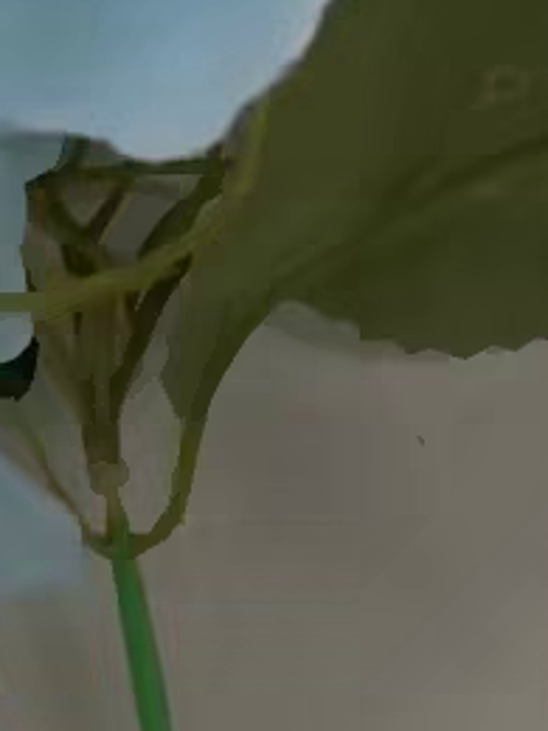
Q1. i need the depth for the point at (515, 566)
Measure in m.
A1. approx. 0.155 m

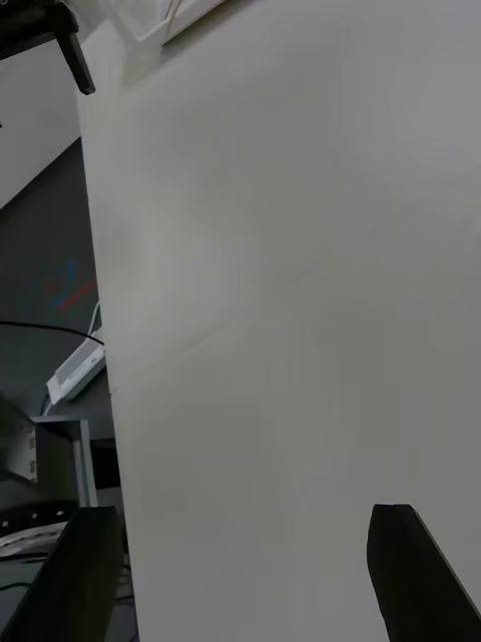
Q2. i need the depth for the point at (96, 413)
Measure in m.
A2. approx. 1.498 m

